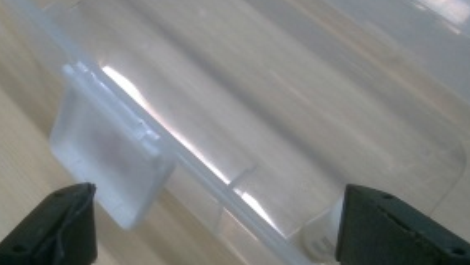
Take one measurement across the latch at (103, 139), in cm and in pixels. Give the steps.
Physical size ≈ 7.0 cm
Endpoints: (63, 96), (157, 197)
Apparent size = √((157 - 63)² + (197 - 96)²) = 138 px
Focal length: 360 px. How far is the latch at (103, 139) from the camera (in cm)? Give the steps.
Distance from the camera = focal length · physical size / apparent size = 360 · 7.0 / 138 = 18.3 cm
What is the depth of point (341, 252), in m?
0.103
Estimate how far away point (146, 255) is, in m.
0.230
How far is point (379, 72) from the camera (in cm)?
26.9
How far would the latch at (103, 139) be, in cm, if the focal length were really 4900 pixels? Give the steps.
Distance from the camera = focal length · physical size / apparent size = 4900 · 7.0 / 138 = 248.6 cm
